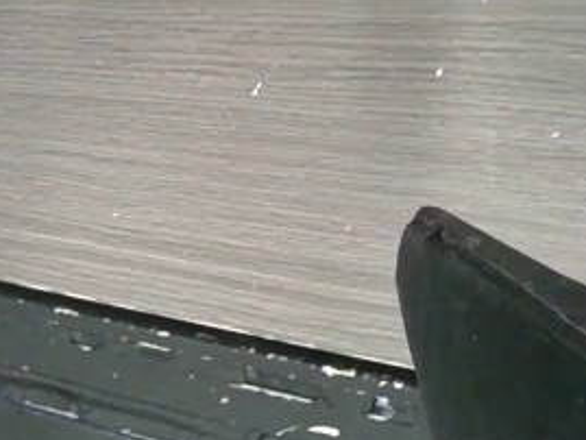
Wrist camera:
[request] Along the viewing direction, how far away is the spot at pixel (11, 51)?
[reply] approx. 45.4 cm
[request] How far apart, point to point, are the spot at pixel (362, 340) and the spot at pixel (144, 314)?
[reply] approx. 11.1 cm
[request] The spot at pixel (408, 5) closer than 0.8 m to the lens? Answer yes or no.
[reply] yes
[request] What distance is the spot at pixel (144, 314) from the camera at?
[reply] approx. 47.1 cm
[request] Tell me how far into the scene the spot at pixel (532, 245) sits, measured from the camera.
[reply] approx. 39.5 cm
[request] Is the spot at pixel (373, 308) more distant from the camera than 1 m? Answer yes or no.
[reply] no
